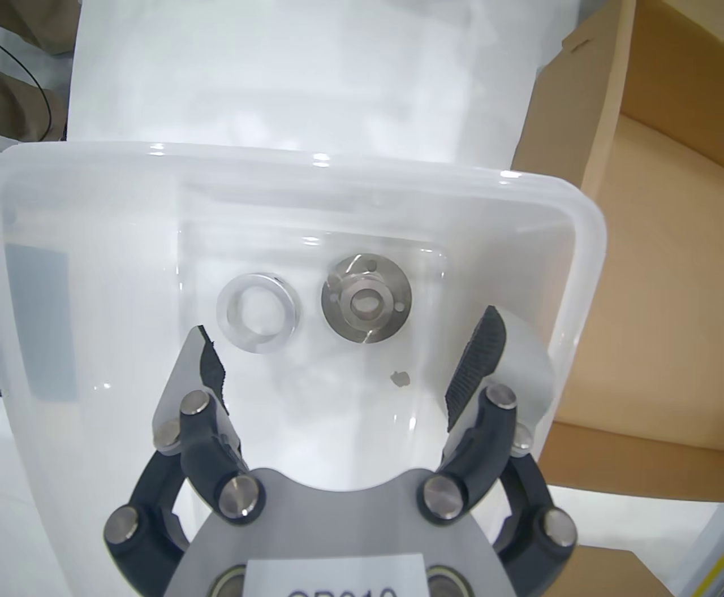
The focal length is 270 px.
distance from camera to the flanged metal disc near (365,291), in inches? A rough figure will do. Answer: About 7 inches
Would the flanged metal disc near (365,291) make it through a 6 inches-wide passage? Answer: Yes
